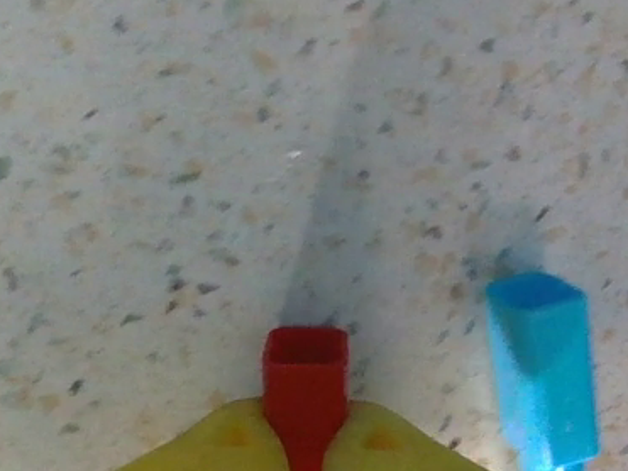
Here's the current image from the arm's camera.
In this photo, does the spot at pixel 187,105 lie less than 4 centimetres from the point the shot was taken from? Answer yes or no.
No
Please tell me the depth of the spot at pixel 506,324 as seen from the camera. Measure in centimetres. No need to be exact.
9
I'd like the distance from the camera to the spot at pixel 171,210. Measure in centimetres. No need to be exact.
9
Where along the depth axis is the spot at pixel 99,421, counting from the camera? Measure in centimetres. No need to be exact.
9
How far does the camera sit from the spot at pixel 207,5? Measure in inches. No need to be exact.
3
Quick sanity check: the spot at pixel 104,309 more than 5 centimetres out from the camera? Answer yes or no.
Yes
